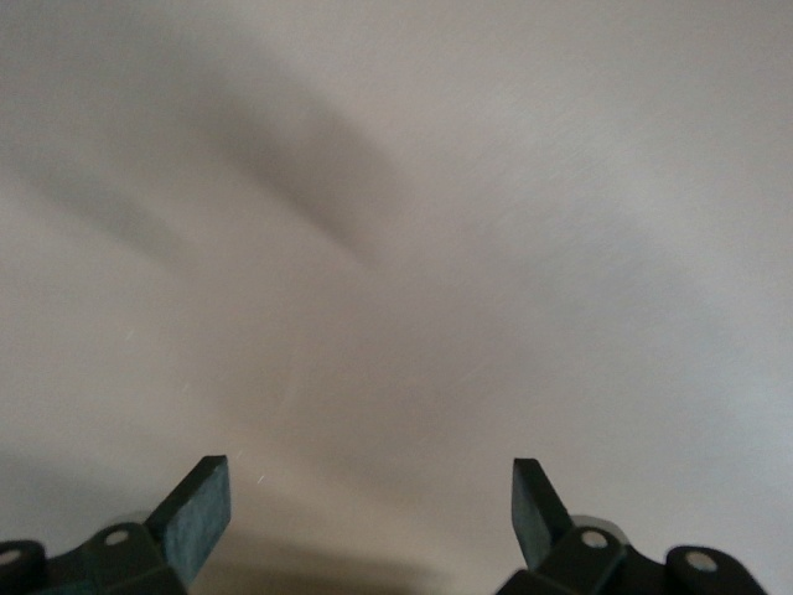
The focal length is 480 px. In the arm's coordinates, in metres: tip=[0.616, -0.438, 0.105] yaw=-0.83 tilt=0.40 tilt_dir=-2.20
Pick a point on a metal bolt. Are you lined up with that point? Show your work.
Metal bolt: at (700, 560)
Where the gripper would land: (363, 325)
Error right in the image ≈ 0.066 m
Error up in the image ≈ 0.041 m (as if seen from straight overhead; perspective puts the point's pixel below the landing spot)
Image right, in the arm's axes = (cos(yaw), sin(yaw)) = (cos(-0.83), sin(-0.83)) = (0.675, -0.738)
Image up, in the arm's axes = (-sin(yaw), cos(yaw)) = (0.738, 0.675)
Move = error right × image right + error up × image up = 0.066 × (0.675, -0.738) + 0.041 × (0.738, 0.675) = (0.075, -0.021) m
Goal = tip + move = (0.616, -0.438) + (0.075, -0.021) = (0.691, -0.459) m
Length of the move = √(0.075² + (-0.021)²) = 0.078 m
Lined up (within 0.02 m)? 0.078 ≥ 0.02, so no
